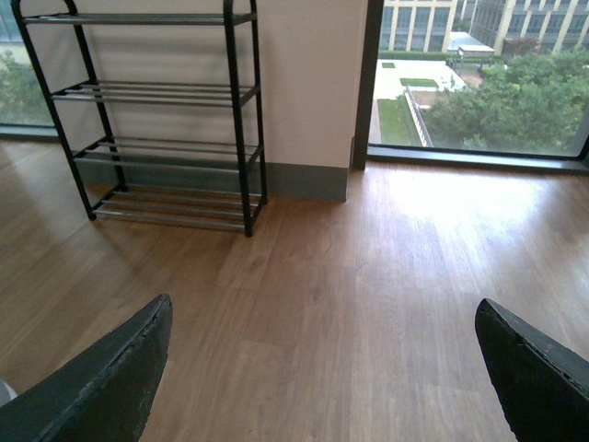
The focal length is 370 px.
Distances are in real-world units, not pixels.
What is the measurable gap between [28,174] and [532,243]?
1676 mm

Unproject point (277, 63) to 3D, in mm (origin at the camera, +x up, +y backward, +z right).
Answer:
(435, -978, -46)

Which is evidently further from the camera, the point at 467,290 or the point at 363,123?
the point at 363,123

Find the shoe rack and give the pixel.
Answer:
(167, 121)

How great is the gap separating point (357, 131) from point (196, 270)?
787mm

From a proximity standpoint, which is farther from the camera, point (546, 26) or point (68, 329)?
point (546, 26)

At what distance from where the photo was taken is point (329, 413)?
1.968 ft

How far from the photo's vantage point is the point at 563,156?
1.450 meters

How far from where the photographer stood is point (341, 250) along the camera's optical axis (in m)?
0.965

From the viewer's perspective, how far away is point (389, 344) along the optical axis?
714 millimetres

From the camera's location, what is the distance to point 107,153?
1.166m

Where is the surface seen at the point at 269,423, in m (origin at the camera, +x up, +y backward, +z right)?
(-0.318, -0.587, -0.041)

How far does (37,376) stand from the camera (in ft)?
2.158

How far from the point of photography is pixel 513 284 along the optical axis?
859 millimetres

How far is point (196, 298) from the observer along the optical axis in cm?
81.4

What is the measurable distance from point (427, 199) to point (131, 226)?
0.926m

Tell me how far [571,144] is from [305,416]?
4.902 ft

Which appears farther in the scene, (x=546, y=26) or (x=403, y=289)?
(x=546, y=26)
